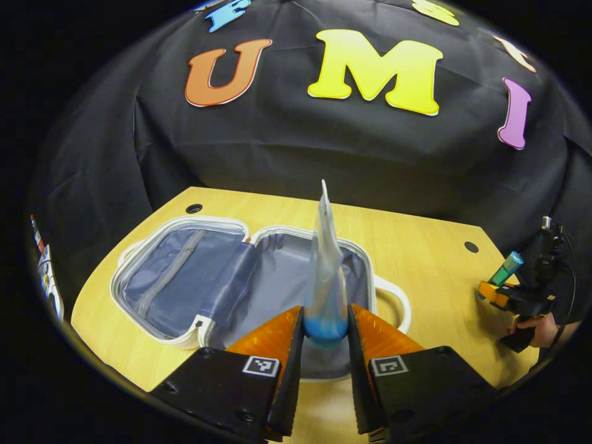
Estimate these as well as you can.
Prompt: Pixel (436, 121) or pixel (451, 293), farther from camera?
Response: Pixel (436, 121)

Prompt: please estimate depth for pixel (391, 106)
Response: 14.4 inches

Prompt: Guess how far pixel (283, 116) is from the lens.
Response: 18.0 inches

Prompt: From this vantage point, how far off is pixel (416, 264)?
Response: 14.0 inches

Prompt: What's the z-distance of pixel (287, 290) from the camera?
Response: 11.6 inches

